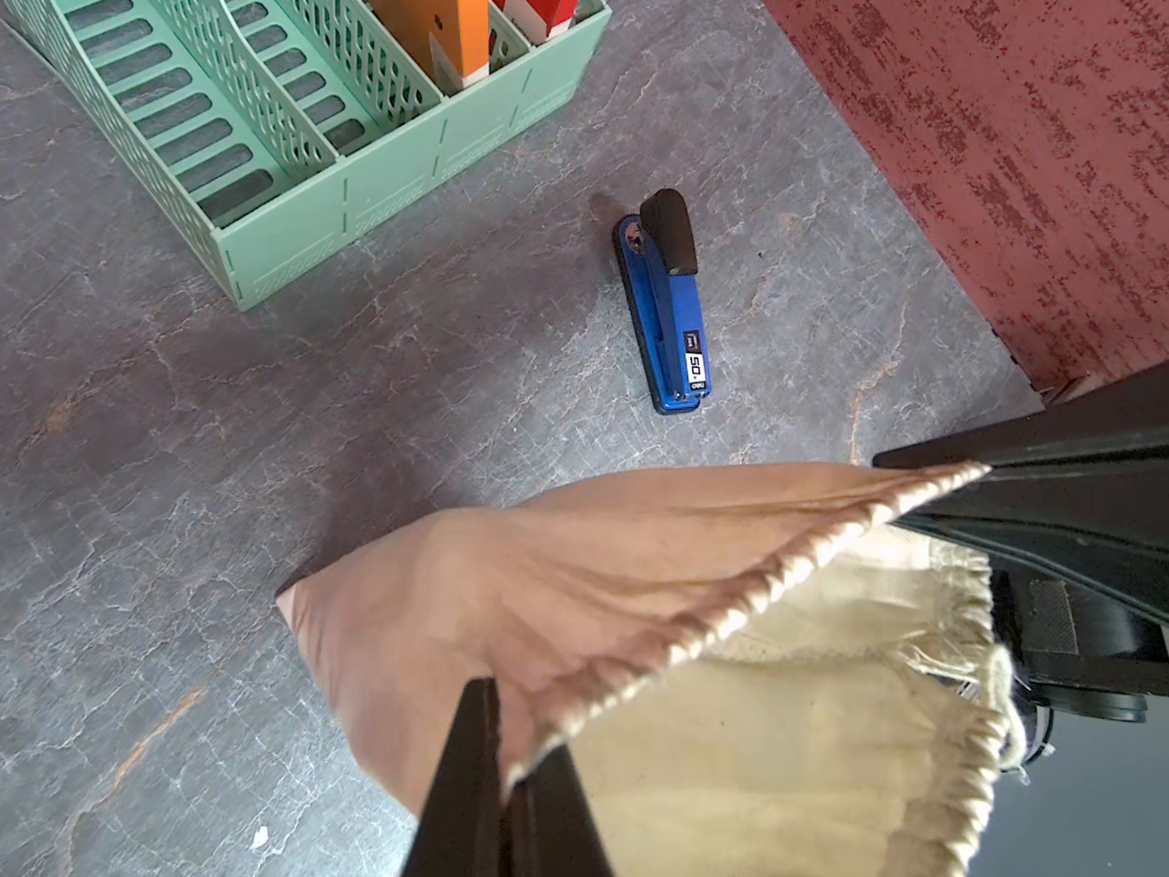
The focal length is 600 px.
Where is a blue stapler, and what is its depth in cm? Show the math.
Pixel: (650, 236)
Endpoints: (630, 310), (697, 295)
Span in pixels = sqrt((697 - 630)^2 + (310 - 295)^2) = 69 px
True span: about 5.5 cm
Distance from the camera = focal length * true span / span in pixels = 600 * 5.5 / 69 = 47.8 cm
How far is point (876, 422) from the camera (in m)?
0.506
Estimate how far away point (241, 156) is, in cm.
42.7
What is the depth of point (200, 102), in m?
0.432
